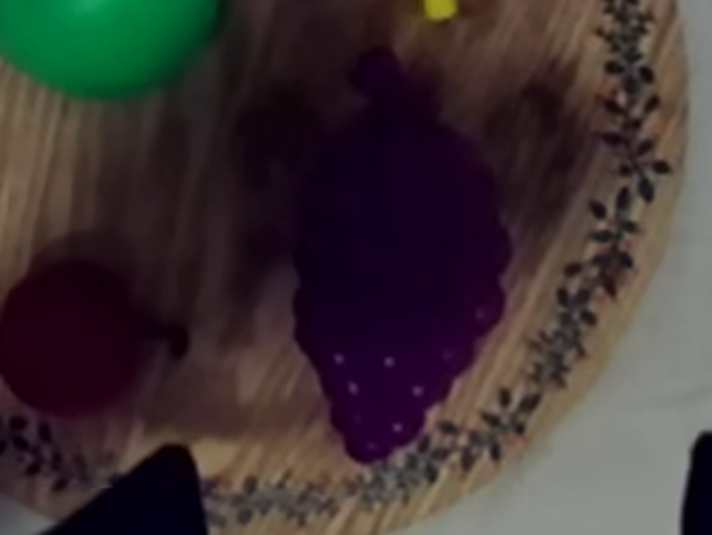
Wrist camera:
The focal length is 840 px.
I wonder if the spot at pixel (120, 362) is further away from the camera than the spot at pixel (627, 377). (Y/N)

N

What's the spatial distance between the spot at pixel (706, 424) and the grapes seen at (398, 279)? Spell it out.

Sixteen centimetres

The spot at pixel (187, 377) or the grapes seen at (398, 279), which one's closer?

The grapes seen at (398, 279)

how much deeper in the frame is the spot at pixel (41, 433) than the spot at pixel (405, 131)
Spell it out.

Four centimetres

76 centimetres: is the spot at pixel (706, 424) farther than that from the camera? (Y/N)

N

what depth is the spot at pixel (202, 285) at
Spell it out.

Twenty-seven centimetres

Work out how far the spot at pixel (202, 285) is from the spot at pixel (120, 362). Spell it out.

Four centimetres

